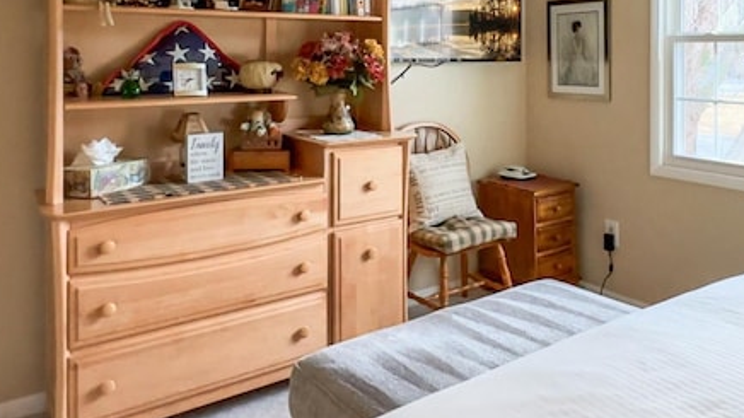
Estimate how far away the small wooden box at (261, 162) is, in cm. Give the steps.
Endpoints: (226, 161), (290, 160)
True size ≈ 27.4 cm
Size in pixels = √((290 - 226)² + (161 - 160)²) = 64 px
Focal length ≈ 680 px
Depth = focal length · true size / size in pixels = 680 · 27.4 / 64 = 291.1 cm
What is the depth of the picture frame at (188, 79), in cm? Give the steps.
Endpoints: (172, 79), (207, 79)
True size ≈ 13.9 cm
Size in pixels = 207 - 172 = 35 px
Depth = focal length · true size / size in pixels = 680 · 13.9 / 35 = 270.1 cm
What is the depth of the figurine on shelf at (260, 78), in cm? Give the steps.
Endpoints: (237, 75), (282, 75)
True size ≈ 19.3 cm
Size in pixels = 282 - 237 = 45 px
Depth = focal length · true size / size in pixels = 680 · 19.3 / 45 = 291.6 cm
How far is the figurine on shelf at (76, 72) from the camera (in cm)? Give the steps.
Endpoints: (74, 46), (77, 98)
True size ≈ 19.6 cm
Size in pixels = √((77 - 74)² + (98 - 46)²) = 52 px
Depth = focal length · true size / size in pixels = 680 · 19.6 / 52 = 256.3 cm
